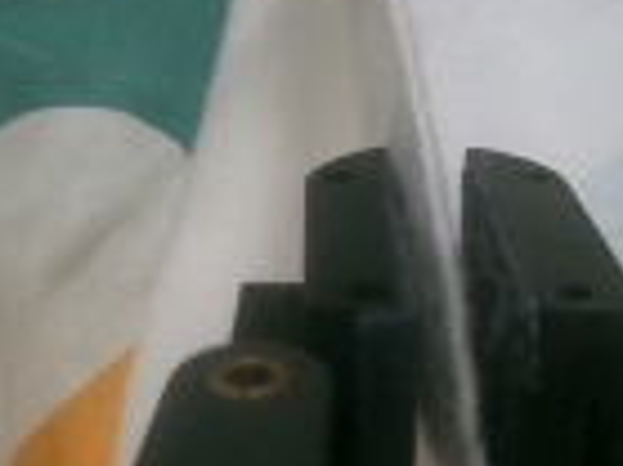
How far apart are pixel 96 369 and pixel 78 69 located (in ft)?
0.211

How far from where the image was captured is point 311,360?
82 millimetres

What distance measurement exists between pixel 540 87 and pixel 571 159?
0.015 metres

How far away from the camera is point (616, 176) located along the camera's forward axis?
0.528 ft

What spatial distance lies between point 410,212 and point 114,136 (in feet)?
0.346

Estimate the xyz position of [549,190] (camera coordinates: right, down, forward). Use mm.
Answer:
(26, -4, 105)

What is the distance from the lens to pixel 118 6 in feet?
0.691

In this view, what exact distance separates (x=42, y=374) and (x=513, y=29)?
0.104 metres

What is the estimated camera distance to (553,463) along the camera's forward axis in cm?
8.5

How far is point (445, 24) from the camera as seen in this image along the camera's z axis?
173 millimetres

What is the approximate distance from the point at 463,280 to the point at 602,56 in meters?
0.086

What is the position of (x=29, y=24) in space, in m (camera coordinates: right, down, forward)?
(-0.057, -0.042, 0.206)

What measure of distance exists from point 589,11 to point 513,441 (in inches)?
4.45

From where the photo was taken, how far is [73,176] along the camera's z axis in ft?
0.638

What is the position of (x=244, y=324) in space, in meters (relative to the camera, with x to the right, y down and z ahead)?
(-0.006, 0.009, 0.093)

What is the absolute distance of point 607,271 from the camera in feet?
0.287

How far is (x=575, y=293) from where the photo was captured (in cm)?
8.5

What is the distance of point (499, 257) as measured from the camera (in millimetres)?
93
